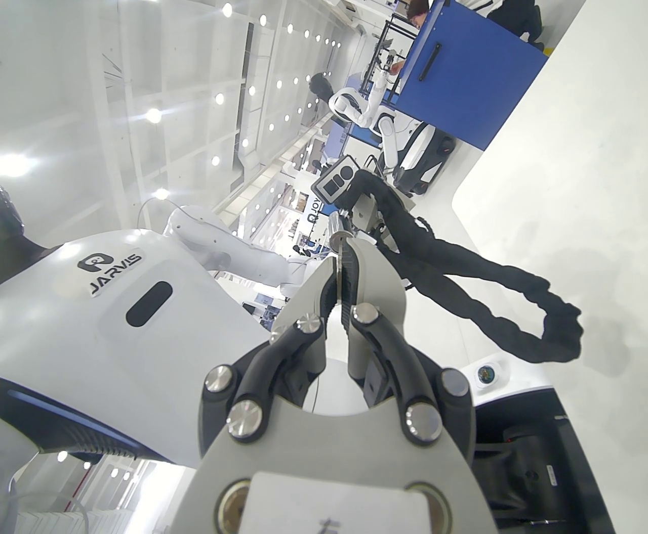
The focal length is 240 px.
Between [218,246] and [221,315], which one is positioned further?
[218,246]

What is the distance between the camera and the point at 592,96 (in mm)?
354

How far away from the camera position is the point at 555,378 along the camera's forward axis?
26.9cm

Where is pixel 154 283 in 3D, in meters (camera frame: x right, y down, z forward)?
(-0.241, 0.037, 0.322)

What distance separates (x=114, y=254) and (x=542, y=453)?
92.8cm

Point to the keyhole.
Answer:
[338, 233]

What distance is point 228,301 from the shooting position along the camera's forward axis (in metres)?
0.416

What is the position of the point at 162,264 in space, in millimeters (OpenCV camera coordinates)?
(-243, 12, 343)

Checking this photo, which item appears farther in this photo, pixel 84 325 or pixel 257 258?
pixel 257 258

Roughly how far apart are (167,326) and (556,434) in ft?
2.743

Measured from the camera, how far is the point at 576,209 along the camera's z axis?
1.059 ft

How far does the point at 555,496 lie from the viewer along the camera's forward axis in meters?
0.450

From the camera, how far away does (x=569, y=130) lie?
0.379 meters

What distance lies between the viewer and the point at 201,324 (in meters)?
0.350

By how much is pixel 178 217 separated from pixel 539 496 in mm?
991

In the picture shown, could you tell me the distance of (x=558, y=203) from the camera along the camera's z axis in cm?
35.5

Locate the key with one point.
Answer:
(339, 271)

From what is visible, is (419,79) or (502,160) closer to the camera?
(502,160)

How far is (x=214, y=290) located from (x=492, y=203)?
0.569m
